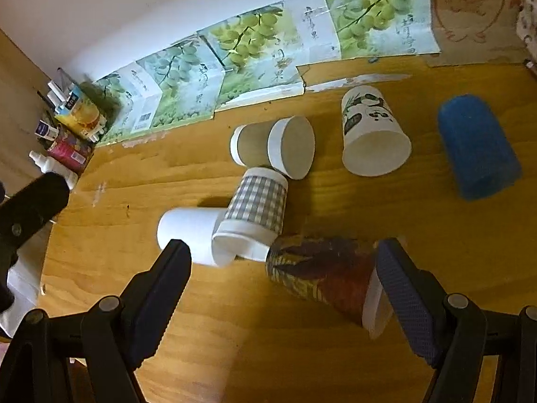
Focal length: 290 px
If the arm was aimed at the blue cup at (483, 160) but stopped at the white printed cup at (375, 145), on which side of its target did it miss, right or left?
left
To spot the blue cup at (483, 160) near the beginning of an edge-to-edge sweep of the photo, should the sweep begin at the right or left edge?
right
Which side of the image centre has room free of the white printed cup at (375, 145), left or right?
left
